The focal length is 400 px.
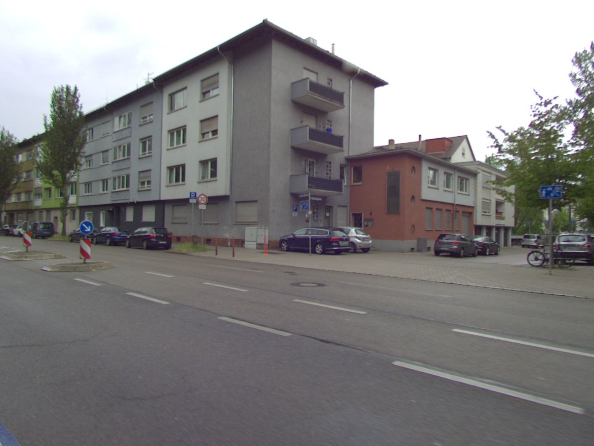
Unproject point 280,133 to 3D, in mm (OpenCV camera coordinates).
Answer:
(-1043, -5426, 25080)

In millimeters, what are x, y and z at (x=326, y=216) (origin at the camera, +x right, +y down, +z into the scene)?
(2178, -427, 29353)

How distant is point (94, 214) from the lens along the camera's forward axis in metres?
43.8

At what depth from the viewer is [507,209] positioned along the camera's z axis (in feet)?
147

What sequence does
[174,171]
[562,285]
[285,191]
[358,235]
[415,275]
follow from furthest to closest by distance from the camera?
[174,171]
[285,191]
[358,235]
[415,275]
[562,285]

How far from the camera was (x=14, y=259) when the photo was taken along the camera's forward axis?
50.3 feet

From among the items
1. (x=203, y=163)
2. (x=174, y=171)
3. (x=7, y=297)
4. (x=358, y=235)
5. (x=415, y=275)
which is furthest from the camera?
(x=174, y=171)

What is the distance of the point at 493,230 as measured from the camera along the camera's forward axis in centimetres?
4223

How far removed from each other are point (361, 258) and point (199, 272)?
978 cm

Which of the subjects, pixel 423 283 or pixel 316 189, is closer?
pixel 423 283

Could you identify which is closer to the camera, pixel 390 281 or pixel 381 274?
pixel 390 281

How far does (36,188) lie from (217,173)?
41821 millimetres

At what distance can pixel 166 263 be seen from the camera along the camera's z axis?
590 inches

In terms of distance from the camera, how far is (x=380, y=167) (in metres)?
28.4

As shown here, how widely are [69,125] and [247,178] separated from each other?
24.6 m

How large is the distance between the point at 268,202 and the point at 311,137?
4851 millimetres

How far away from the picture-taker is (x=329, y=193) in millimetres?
26200

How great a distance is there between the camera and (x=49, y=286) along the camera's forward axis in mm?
9215

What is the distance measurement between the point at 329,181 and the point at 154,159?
16.6 metres

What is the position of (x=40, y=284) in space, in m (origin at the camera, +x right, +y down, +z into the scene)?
(-5.98, 1.40, 9.43)

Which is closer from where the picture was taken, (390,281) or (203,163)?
(390,281)

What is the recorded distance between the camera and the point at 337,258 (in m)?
19.8

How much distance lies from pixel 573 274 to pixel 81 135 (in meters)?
41.5
